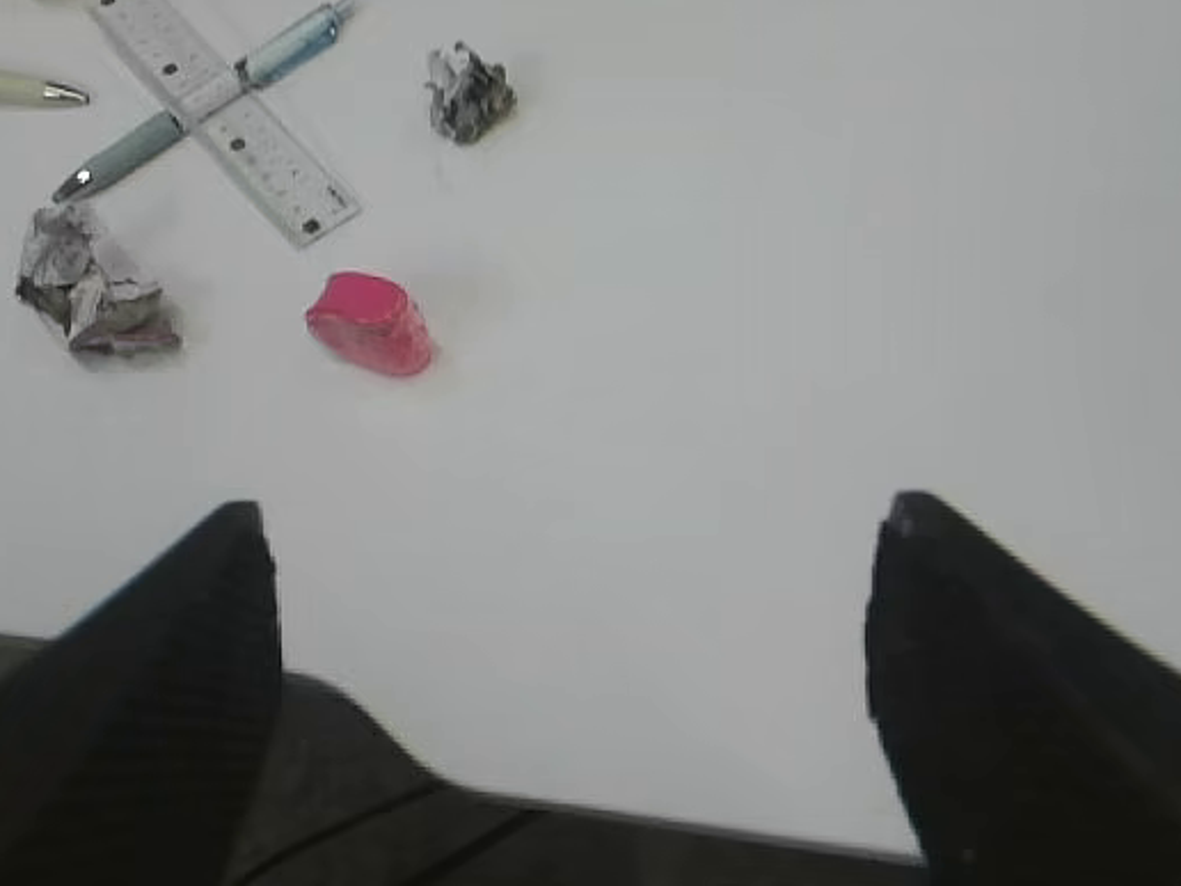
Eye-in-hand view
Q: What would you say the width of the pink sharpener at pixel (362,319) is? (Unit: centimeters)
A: approx. 4.1 cm
